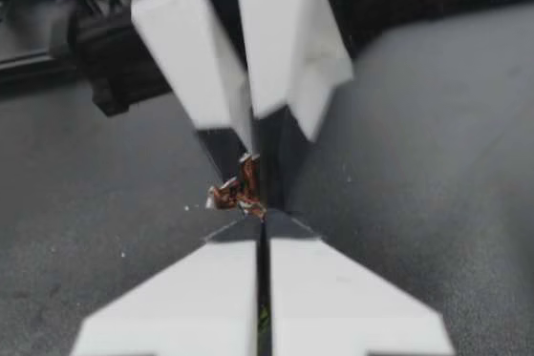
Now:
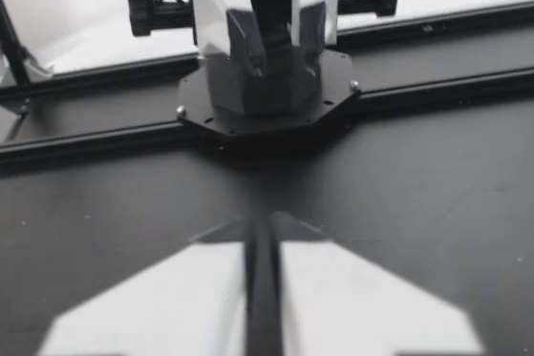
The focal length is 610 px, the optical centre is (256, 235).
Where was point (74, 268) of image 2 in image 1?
[63, 219]
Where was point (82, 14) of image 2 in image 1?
out of view
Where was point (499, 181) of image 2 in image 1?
out of view
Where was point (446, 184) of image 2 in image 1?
[487, 110]
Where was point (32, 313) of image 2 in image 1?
[19, 276]
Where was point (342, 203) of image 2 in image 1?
[365, 136]
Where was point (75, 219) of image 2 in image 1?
[61, 157]
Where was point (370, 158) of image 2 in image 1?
[397, 76]
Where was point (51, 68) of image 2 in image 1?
out of view
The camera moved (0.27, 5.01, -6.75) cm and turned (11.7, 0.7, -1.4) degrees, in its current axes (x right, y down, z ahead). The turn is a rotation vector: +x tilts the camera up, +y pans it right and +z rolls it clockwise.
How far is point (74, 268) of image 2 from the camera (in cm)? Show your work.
In image 1: (63, 219)
Lens distortion: small
Corrected for the turn = (63, 219) rotated by (-11.7, -0.7, 1.4) degrees = (51, 340)
Shift in y = 340 − 268 = 72 px
Pixels from centre = 340 − 235 = 105 px
Depth = (focal length × move down − pixels from centre × move ahead) / shift = (610 × 5.01 − 105 × (-6.75)) / 72 = (3056.1 − (-708.75)) / 72 = 3764.85 / 72 = 52.3 cm
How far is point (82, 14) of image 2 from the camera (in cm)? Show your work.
In image 1: out of view, so can't triangulate
Depth ≈ 95.6 cm
